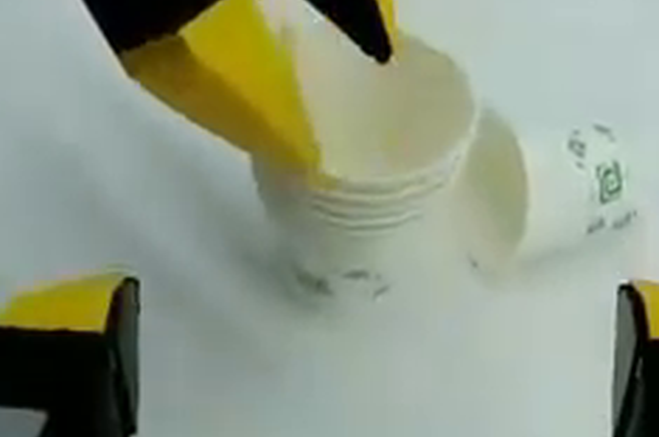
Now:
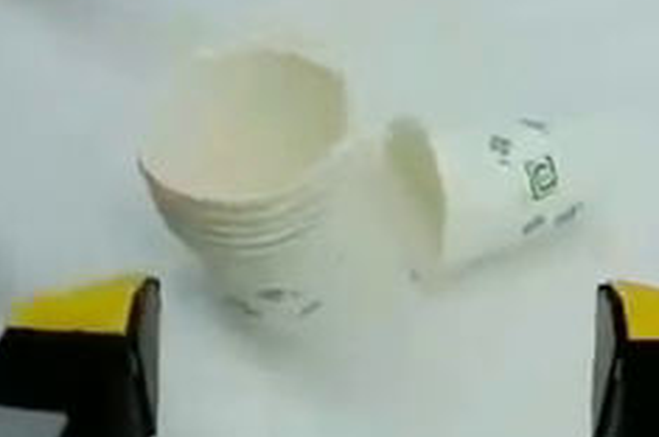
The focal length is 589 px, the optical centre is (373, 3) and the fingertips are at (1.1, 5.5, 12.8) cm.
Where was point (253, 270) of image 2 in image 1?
[352, 250]
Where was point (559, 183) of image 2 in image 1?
[623, 189]
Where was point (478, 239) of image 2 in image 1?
[550, 235]
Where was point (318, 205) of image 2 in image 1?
[441, 193]
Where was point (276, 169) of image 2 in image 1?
[410, 155]
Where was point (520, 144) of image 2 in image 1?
[593, 148]
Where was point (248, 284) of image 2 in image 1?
[341, 263]
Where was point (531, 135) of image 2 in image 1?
[601, 140]
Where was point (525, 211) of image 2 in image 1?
[592, 213]
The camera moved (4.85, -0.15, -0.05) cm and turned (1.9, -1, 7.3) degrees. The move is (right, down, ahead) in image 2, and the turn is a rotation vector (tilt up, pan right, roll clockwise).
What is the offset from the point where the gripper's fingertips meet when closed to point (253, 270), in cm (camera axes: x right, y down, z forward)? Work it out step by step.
Match in image 1: (352, 250)
Lens distortion: too large to triangulate
Estimated depth ~ 18.4 cm
Right of the camera ~ -4.1 cm
Down from the camera ~ 9.1 cm
From the fingertips = (right, down, depth) - fingertips = (-4.1, 9.1, 18.4) - (1.1, 5.5, 12.8) = (-5.2, 3.6, 5.6) cm
If I closed now, would that point be between the fingertips? no
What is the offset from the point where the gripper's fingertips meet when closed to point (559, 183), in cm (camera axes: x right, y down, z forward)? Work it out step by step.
Match in image 1: (623, 189)
Lens distortion: too large to triangulate
Estimated depth ~ 23.8 cm
Right of the camera ~ 8.0 cm
Down from the camera ~ 7.8 cm
From the fingertips = (right, down, depth) - fingertips = (8.0, 7.8, 23.8) - (1.1, 5.5, 12.8) = (6.9, 2.3, 11.0) cm
If I closed now, would that point be between the fingertips? no
